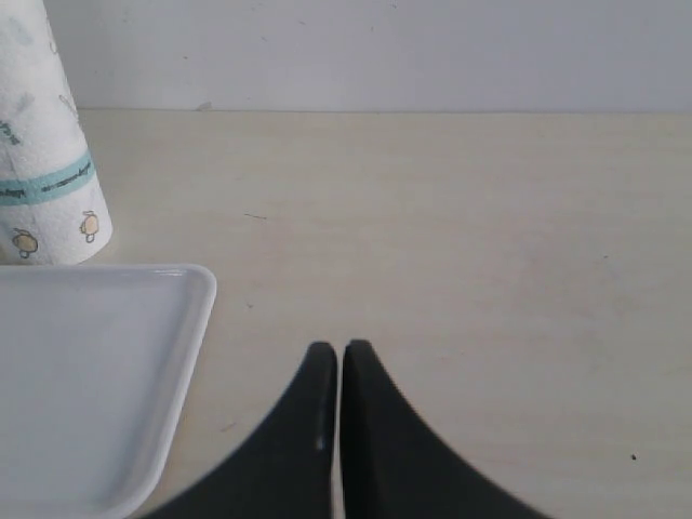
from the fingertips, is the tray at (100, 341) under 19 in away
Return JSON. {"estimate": true}
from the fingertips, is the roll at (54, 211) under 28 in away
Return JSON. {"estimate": true}
